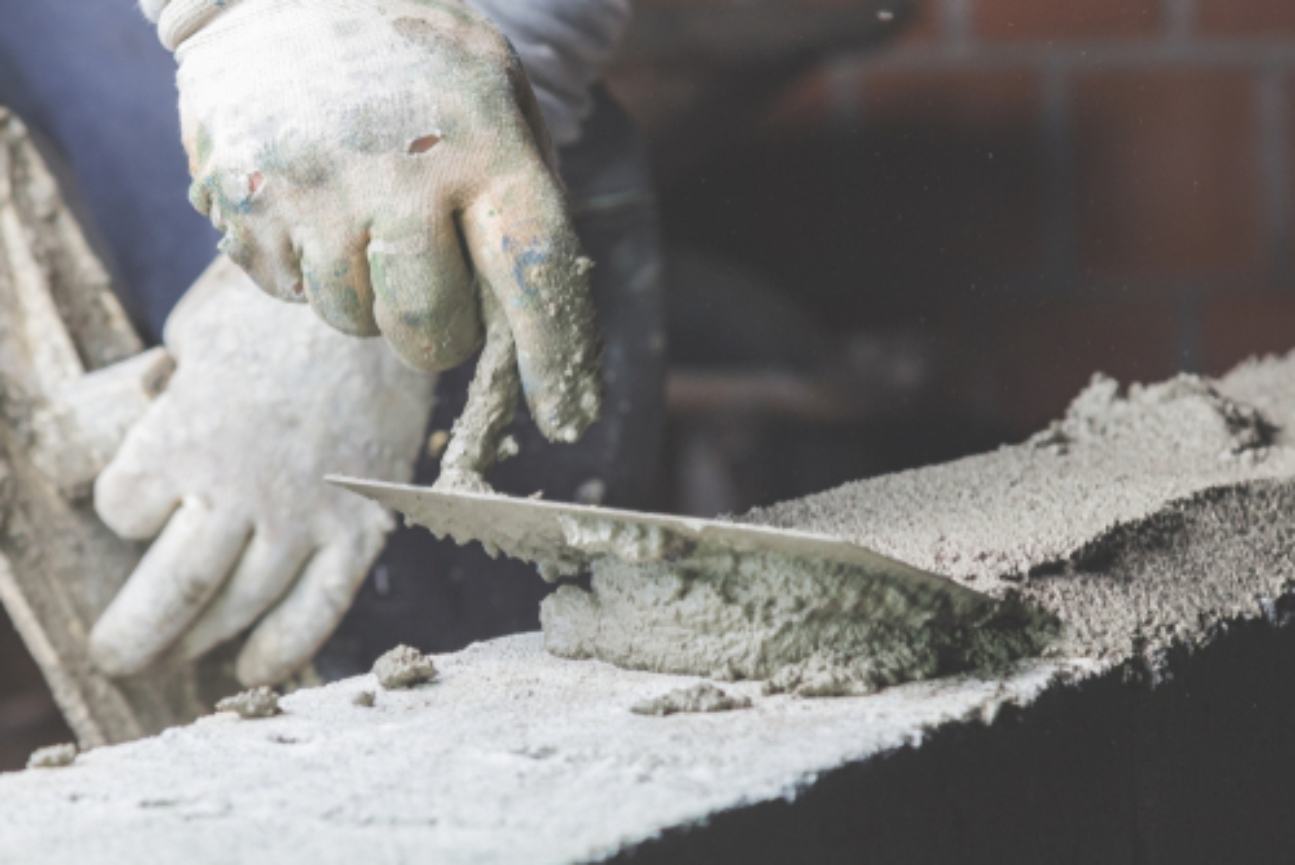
Jaw opening for the cement-covered glove at 252,483 (centimeters)?
11.0

For the metal trowel at 630,539 and the cement-covered glove at 252,483, whose distance to the camera is larger?
cement-covered glove

distance the cement-covered glove at 252,483 and the metal trowel at 630,539
Use centimeters.
28.7

